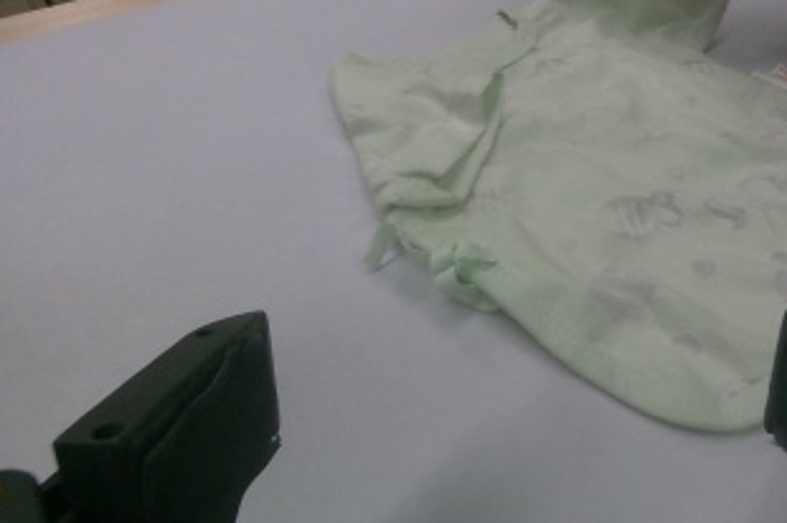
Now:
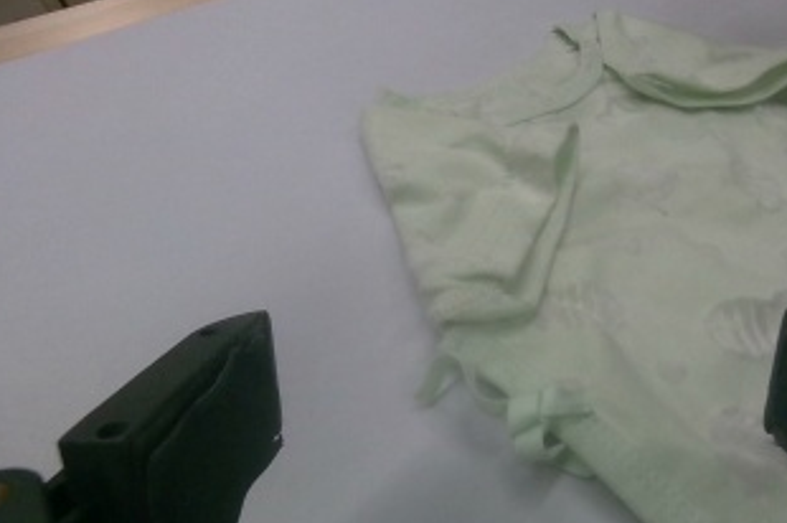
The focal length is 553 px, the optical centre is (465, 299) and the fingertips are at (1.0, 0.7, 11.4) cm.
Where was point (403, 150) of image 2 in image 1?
[362, 95]
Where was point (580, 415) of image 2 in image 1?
[487, 263]
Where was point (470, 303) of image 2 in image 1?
[408, 191]
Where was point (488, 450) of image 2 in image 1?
[419, 298]
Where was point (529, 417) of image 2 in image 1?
[445, 259]
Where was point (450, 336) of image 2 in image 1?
[392, 216]
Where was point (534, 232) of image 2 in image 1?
[464, 150]
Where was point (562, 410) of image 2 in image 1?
[472, 256]
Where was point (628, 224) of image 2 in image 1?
[543, 150]
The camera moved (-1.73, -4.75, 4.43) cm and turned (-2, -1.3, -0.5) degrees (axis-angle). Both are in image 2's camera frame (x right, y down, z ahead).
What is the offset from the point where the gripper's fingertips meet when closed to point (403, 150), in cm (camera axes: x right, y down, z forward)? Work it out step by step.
Same point in image 1: (362, 95)
Lens distortion: small
Corrected for the turn = (362, 95) rotated by (2, 1.3, 0.5) degrees = (375, 73)
Parallax in y = 73 - 150 = -77 px
Pixels from centre = 73 - 299 = -226 px
Depth = (focal length * move down - pixels from centre * move ahead) / parallax = (553 * (-4.75) - (-226) * 4.43) / (-77) = (-2626.75 - (-1001.18)) / (-77) = -1625.57 / (-77) = 21.1 cm
Right of the camera = (x - centre x) * depth / focal length = (403 - 465) * 21.1 / 553 = -2.4 cm
Down from the camera = (y - centre y) * depth / focal length = (150 - 299) * 21.1 / 553 = -5.7 cm
Offset = (right, down, depth) - fingertips = (-2.4, -5.7, 21.1) - (1.0, 0.7, 11.4) = (-3.4, -6.4, 9.7) cm
Between the fingers? no
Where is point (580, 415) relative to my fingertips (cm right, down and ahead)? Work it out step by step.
Same point in image 1: (487, 263)
Lens distortion: small
Corrected for the turn = (487, 263) rotated by (2, 1.3, 0.5) degrees = (500, 244)
Parallax in y = 244 - 415 = -171 px
Pixels from centre = 244 - 299 = -55 px
Depth = (focal length * move down - pixels from centre * move ahead) / parallax = (553 * (-4.75) - (-55) * 4.43) / (-171) = (-2626.75 - (-243.65)) / (-171) = -2383.1 / (-171) = 13.9 cm
Right of the camera = (x - centre x) * depth / focal length = (580 - 465) * 13.9 / 553 = 2.9 cm
Down from the camera = (y - centre y) * depth / focal length = (415 - 299) * 13.9 / 553 = 2.9 cm
Offset = (right, down, depth) - fingertips = (2.9, 2.9, 13.9) - (1.0, 0.7, 11.4) = (1.9, 2.2, 2.5) cm
Between the fingers? no
